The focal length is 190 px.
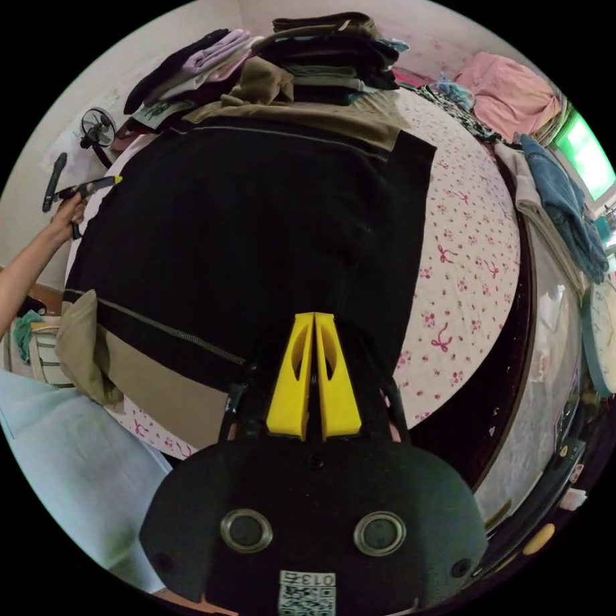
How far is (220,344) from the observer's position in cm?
17.8

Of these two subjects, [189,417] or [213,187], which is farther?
[213,187]

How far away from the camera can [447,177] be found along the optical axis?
222 mm

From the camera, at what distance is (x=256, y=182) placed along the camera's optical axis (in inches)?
8.55

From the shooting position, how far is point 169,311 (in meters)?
0.188

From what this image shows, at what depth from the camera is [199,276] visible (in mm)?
193

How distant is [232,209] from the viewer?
20.9 cm

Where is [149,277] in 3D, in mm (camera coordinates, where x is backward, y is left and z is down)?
(-199, 215, -43)

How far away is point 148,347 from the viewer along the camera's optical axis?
0.182m

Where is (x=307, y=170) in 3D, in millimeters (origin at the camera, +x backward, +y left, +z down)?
(-216, 1, -187)

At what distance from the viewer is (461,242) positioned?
19.6 cm

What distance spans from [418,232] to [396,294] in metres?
0.091

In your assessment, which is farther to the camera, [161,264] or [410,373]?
[161,264]

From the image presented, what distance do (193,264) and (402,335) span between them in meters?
0.247

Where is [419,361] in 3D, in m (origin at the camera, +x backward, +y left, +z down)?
(-0.171, -0.117, 0.056)

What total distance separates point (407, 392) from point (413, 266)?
0.136 meters

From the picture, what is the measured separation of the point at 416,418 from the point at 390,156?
0.353 m

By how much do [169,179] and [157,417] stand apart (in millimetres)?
387

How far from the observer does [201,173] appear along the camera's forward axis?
0.234m

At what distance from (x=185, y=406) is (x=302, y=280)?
19.4 centimetres

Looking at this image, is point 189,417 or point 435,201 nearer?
point 189,417
